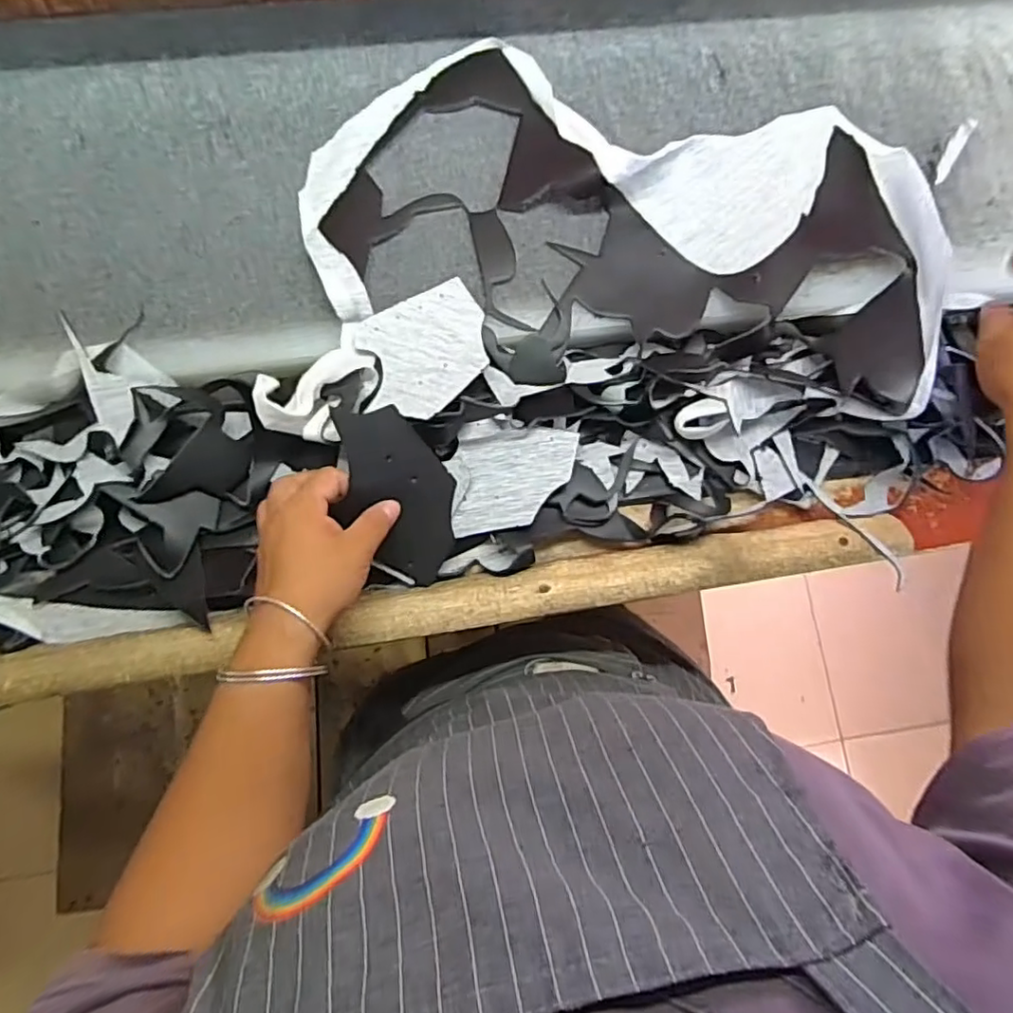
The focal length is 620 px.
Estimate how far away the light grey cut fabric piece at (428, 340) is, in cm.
48.9
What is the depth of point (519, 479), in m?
0.48
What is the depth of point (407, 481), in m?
0.46
